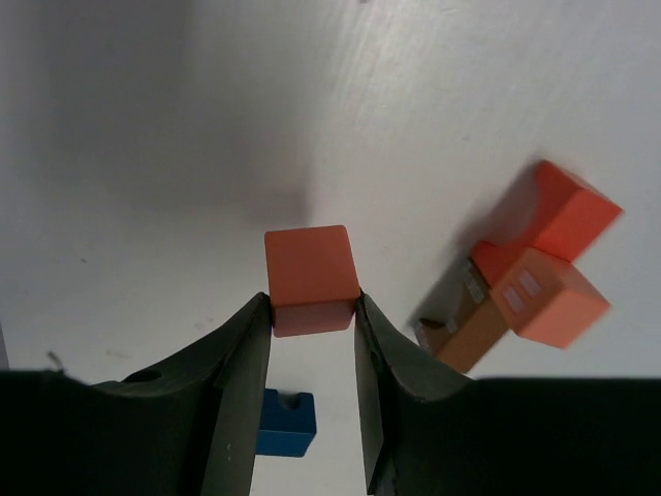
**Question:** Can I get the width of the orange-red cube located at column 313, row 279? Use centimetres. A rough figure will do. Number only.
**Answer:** 3

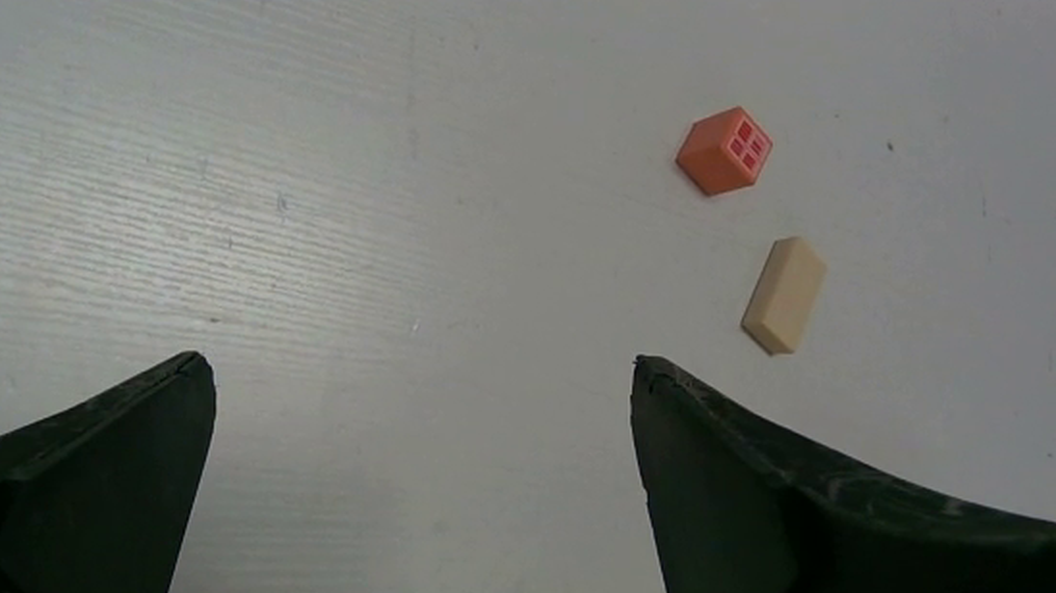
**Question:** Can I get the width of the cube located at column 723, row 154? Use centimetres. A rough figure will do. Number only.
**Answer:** 4

